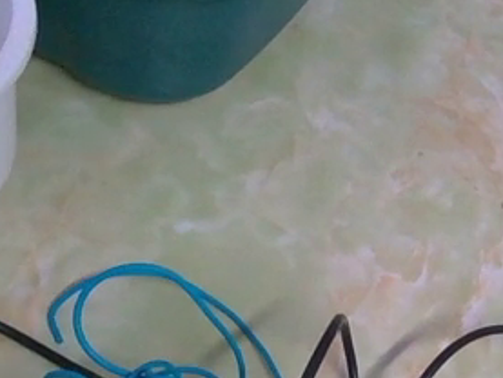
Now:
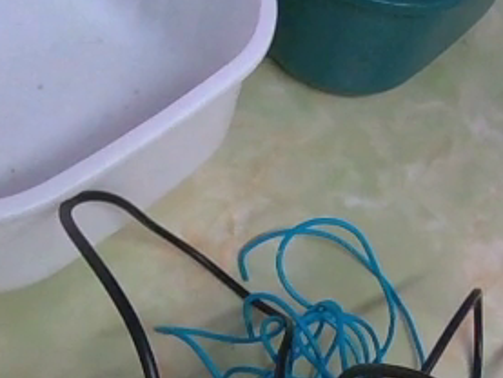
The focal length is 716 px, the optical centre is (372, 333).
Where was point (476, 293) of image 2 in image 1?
[339, 319]
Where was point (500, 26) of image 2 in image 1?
[334, 5]
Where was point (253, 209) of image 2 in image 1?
[60, 254]
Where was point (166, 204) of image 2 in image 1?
out of view
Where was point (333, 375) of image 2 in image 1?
out of view
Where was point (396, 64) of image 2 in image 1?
[212, 60]
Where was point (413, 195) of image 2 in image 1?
[256, 209]
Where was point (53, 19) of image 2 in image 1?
out of view
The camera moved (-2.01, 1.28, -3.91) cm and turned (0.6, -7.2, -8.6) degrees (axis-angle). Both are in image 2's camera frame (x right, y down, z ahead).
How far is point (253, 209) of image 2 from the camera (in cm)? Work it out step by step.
Same point in image 1: (60, 254)
Lens distortion: small
With the camera's turn undone = (60, 254) rotated by (-0.6, 7.2, 8.6) degrees = (176, 228)
Parallax in x = 176 - 253 = -77 px
Pixels from centre = 176 - 372 = -196 px
Depth = (focal length · move right - pixels from centre · move ahead) / parallax = (716 · (-2.01) - (-196) · (-3.91)) / (-77) = (-1439.16 - 766.36) / (-77) = -2205.52 / (-77) = 28.6 cm
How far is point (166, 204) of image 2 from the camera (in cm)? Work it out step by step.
Same point in image 1: out of view, so can't triangulate
Depth ≈ 27.1 cm
